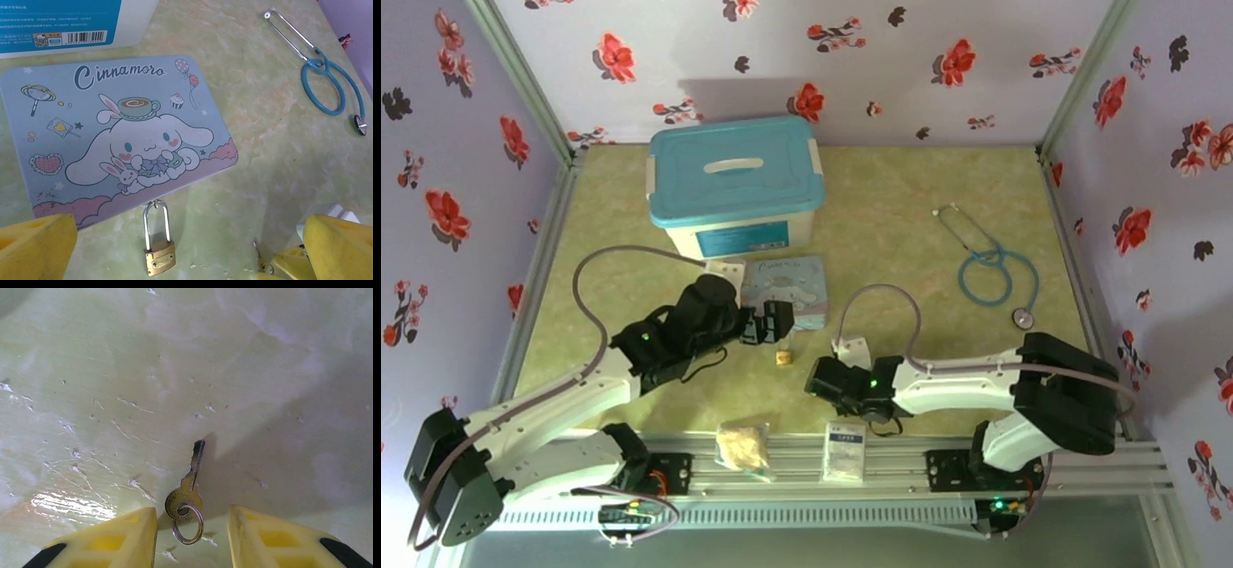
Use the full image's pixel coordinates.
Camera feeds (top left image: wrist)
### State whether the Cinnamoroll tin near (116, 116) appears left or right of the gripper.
From what I can see, left.

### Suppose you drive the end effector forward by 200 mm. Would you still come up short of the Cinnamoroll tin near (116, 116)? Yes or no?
no

